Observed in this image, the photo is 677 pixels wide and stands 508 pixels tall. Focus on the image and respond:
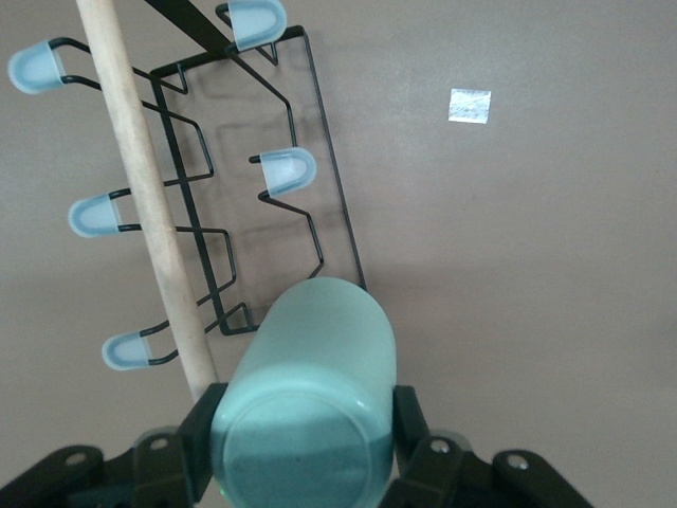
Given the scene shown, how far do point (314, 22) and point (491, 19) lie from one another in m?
0.135

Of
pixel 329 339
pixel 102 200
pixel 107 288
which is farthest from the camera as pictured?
pixel 107 288

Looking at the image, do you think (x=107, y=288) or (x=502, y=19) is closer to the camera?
(x=502, y=19)

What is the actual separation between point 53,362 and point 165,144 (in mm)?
242

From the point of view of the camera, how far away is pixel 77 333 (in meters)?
0.386

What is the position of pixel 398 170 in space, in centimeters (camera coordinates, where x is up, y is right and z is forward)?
(6.8, 4.6, 33.1)

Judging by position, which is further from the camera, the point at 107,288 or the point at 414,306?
the point at 107,288

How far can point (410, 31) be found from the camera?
313 millimetres

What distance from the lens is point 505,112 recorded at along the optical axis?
315mm

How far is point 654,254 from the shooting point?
320 millimetres

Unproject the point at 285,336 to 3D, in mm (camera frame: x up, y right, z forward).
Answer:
(-29, -20, 147)

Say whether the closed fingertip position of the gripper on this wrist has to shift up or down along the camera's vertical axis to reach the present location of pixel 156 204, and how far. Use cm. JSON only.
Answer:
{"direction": "up", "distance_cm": 8.2}

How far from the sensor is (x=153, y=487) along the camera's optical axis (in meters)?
0.091

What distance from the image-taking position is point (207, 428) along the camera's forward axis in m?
0.127

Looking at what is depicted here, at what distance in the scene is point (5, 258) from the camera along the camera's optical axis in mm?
381

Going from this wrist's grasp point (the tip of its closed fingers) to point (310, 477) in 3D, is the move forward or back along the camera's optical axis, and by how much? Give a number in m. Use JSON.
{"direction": "back", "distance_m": 0.043}

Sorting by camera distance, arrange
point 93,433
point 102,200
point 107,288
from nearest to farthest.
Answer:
point 102,200 → point 107,288 → point 93,433

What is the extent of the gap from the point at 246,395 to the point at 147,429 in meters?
0.343

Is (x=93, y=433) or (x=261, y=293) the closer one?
(x=261, y=293)

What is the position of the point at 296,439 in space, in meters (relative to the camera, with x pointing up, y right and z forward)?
(-0.054, -0.013, 0.119)

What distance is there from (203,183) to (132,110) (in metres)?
0.182

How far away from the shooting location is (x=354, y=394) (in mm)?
119

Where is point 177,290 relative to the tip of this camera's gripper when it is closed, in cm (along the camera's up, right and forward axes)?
(4.4, -6.2, 1.7)

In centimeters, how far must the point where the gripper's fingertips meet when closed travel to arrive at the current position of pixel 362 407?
5.1

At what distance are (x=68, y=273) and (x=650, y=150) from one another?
0.503 metres

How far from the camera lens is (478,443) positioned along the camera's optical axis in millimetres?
362

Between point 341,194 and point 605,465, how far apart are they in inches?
12.90
